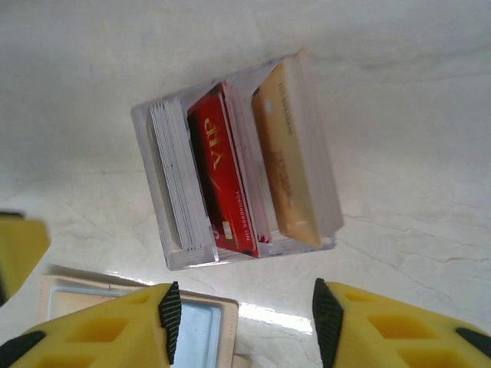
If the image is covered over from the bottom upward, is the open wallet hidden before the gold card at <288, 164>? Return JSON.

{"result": "yes"}

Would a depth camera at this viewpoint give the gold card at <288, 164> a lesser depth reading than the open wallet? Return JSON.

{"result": "yes"}

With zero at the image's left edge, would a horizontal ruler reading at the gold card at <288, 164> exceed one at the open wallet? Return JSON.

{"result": "yes"}

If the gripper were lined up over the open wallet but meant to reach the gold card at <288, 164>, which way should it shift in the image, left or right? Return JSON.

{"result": "right"}

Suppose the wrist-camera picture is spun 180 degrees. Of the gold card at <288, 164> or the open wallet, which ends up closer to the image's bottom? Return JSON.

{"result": "the gold card"}

